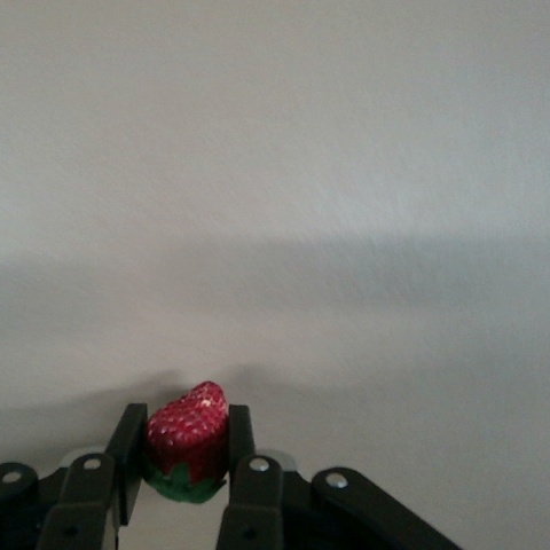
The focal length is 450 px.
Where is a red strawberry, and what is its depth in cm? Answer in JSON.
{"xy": [186, 434], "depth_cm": 13.4}
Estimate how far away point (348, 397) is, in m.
0.186
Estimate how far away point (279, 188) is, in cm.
17.8
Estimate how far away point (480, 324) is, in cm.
19.0
